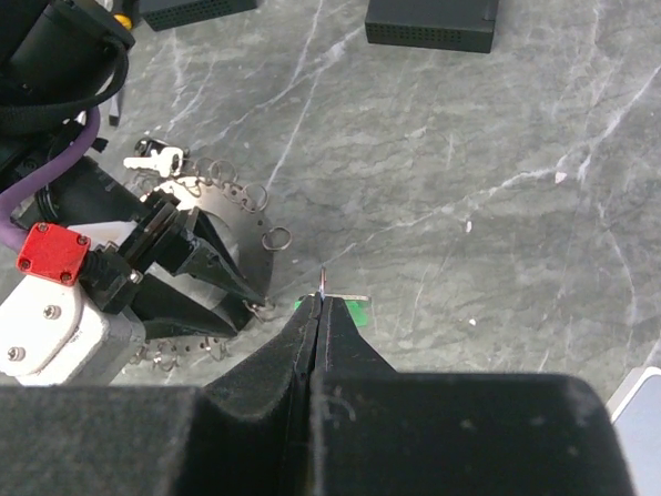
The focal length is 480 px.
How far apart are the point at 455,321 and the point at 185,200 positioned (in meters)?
0.231

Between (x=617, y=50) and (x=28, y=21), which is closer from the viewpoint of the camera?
(x=28, y=21)

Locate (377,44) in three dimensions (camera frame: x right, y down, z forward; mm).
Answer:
(39, -169, 398)

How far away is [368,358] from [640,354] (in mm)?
291

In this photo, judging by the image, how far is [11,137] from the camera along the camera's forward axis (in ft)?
0.737

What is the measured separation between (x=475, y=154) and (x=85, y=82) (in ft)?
0.850

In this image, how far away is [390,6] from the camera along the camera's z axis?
1.232ft

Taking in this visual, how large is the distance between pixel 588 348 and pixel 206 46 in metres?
0.392

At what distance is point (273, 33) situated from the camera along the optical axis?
0.420m

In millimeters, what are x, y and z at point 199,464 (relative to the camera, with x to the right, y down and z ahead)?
(-9, 16, 35)

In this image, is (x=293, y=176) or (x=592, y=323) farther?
(x=293, y=176)

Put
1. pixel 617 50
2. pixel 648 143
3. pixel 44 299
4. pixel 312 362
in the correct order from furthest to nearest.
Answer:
pixel 617 50
pixel 648 143
pixel 44 299
pixel 312 362

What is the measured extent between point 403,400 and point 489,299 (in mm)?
316

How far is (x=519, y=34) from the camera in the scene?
0.376 metres

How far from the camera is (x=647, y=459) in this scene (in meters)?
0.270

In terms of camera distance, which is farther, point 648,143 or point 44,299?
point 648,143

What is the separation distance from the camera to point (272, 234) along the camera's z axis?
1.220 ft

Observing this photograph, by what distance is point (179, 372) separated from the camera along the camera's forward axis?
0.359m

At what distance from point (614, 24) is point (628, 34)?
1.3cm

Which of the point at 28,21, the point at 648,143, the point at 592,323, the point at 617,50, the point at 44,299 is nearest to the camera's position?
the point at 44,299

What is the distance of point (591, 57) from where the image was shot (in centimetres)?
36.0

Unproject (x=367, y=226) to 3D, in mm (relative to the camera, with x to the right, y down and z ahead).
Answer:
(28, -16, 359)

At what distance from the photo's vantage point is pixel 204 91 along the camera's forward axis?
41.8 cm
